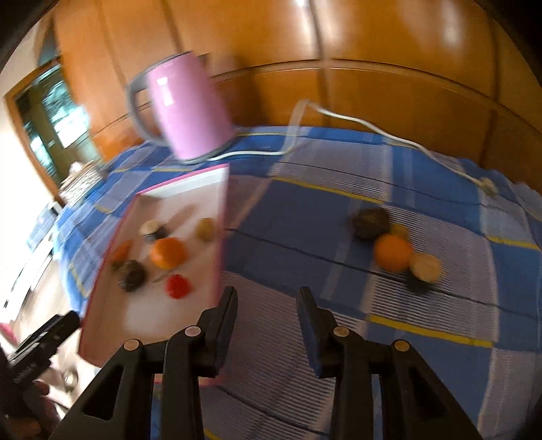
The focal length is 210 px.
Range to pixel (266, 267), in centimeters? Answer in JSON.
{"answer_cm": 21.1}
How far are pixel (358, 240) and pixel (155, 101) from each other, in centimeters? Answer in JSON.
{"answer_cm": 43.2}
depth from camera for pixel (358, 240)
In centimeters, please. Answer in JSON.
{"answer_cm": 21.2}
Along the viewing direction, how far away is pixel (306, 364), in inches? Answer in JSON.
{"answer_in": 5.6}
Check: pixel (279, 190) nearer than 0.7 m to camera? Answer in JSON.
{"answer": true}
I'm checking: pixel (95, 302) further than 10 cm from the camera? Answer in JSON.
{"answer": true}
